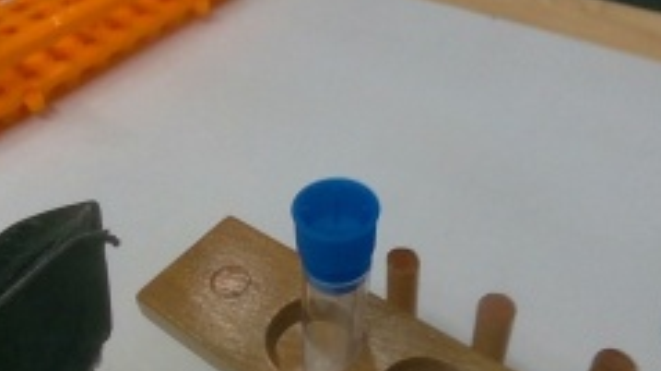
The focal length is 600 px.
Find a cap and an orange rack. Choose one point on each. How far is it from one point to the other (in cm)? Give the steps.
Cap: at (336, 203), depth ≈ 11.4 cm
Orange rack: at (34, 20), depth ≈ 35.5 cm
Gap in the image plane ≈ 20.4 cm
Depth gap = 35.5 − 11.4 = 24.1 cm
Straight-line distance = √(gap in the image plane² + depth gap²) = √(20.4² + 24.1²) = 31.6 cm
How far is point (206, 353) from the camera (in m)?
0.141
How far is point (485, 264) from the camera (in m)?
0.255
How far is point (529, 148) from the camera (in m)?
0.304
